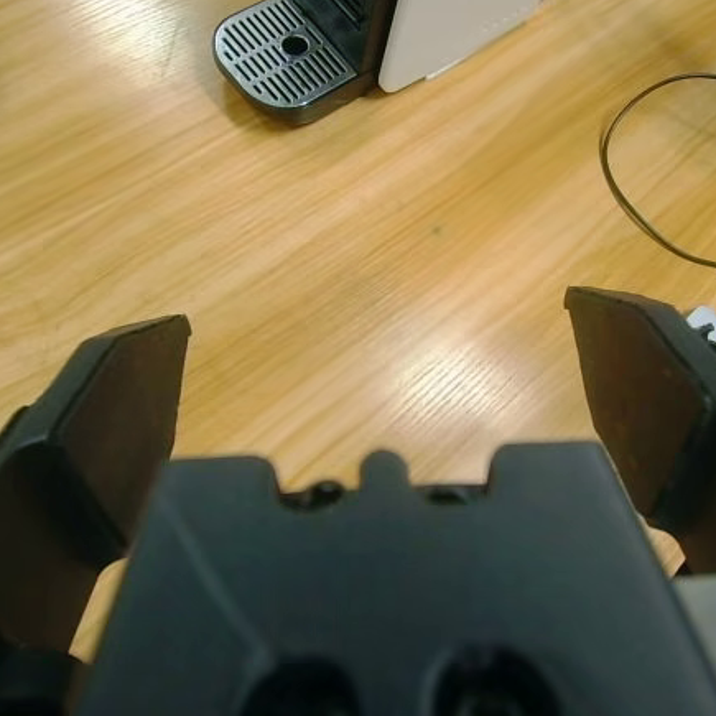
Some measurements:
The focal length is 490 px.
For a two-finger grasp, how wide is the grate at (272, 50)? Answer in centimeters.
8.1 cm.
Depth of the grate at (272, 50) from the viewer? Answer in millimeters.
334 mm.
